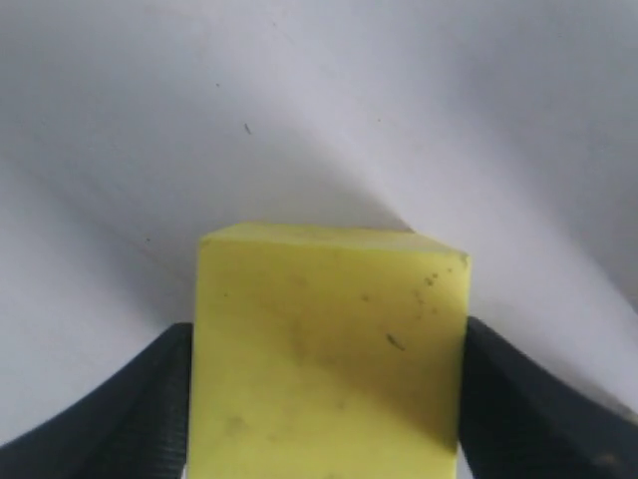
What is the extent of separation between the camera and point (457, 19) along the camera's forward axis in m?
0.16

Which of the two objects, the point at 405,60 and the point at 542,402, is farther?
the point at 405,60

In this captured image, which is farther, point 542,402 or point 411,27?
point 411,27

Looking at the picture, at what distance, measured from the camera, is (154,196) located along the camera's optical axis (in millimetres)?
163

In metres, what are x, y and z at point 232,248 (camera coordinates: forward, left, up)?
(0.098, 0.017, -0.005)

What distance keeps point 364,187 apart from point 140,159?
7.5cm

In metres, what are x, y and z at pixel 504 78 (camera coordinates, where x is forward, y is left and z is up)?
(0.159, -0.060, 0.046)

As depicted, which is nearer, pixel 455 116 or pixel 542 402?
pixel 542 402

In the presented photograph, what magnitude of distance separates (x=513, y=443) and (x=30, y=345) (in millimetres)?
155

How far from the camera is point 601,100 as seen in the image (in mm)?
159

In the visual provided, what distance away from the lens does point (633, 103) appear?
159 millimetres

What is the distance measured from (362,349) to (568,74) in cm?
11.8

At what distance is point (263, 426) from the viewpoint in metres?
0.07

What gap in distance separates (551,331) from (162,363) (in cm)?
13.0

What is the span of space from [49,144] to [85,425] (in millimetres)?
118

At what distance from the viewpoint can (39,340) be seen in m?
0.17

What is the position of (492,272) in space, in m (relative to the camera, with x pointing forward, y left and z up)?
(0.164, -0.058, -0.017)

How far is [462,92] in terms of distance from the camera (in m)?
0.16

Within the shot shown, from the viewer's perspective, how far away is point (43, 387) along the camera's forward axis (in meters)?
0.17

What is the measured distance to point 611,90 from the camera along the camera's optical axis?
0.522ft

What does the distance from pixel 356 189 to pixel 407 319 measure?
7.1 centimetres
